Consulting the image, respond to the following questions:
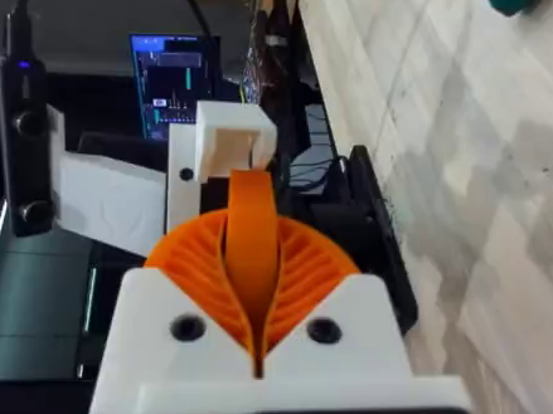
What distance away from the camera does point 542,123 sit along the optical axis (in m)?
0.244

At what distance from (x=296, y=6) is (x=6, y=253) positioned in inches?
152.05

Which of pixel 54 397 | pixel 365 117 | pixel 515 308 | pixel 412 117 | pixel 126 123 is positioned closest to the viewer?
pixel 515 308

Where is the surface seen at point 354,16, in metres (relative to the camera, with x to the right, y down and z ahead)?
(0.085, -0.211, 0.518)

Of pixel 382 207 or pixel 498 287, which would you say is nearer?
pixel 498 287

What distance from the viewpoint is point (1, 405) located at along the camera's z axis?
148.3 centimetres

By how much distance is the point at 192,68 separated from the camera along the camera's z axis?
177.7 cm

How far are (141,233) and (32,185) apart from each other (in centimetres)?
8.0

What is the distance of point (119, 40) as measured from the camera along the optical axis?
285.3cm

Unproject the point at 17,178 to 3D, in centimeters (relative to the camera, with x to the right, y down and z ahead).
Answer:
(-16.9, -1.9, 28.8)

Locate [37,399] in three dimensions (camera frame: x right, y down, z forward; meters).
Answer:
(-0.819, 0.661, 1.518)

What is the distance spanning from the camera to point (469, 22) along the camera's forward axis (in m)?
0.308

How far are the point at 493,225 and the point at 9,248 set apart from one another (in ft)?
14.198

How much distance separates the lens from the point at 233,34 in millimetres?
2570

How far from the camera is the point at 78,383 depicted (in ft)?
5.213

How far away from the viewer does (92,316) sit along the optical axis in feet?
12.365

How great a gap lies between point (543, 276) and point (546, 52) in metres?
0.113

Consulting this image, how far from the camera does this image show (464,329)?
0.307 metres

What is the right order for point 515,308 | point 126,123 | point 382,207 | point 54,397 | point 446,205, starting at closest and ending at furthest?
point 515,308 → point 446,205 → point 382,207 → point 54,397 → point 126,123

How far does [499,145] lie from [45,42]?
10.417 feet

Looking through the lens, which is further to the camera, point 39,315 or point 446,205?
point 39,315

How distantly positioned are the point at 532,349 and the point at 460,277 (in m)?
0.071

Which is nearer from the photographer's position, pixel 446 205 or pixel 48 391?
pixel 446 205
